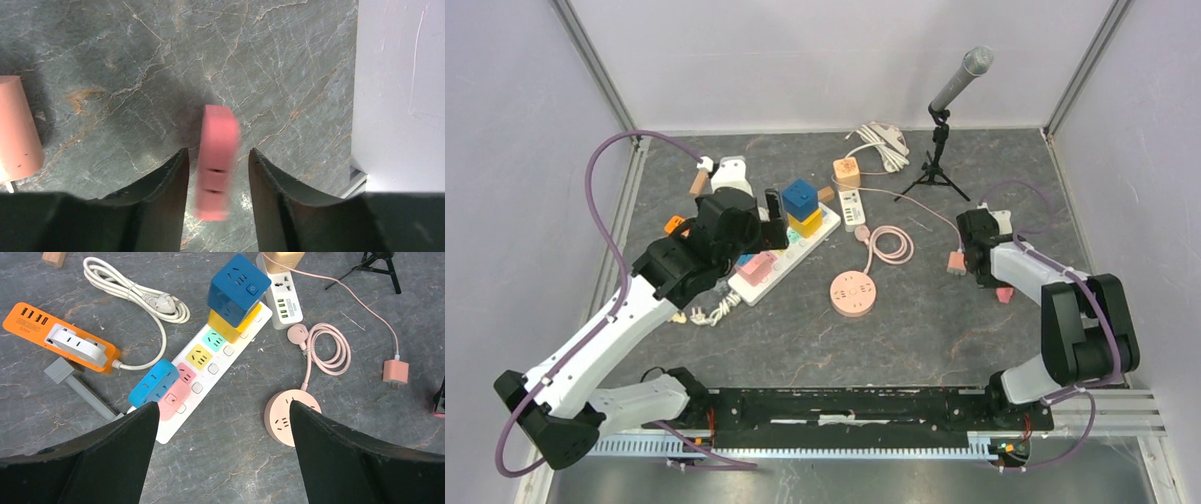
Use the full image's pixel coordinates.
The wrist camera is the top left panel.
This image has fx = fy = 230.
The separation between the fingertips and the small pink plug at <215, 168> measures 1.5 centimeters.
